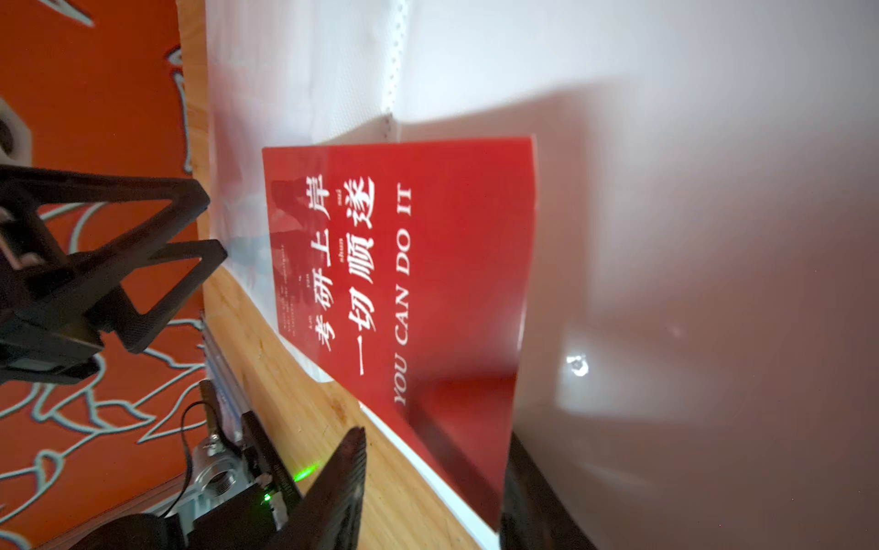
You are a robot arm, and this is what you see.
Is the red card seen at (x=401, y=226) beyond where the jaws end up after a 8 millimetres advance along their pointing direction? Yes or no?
yes
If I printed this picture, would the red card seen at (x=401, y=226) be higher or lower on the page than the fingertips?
higher
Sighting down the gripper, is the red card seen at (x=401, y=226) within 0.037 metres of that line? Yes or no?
no
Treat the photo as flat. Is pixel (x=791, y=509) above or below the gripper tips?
below
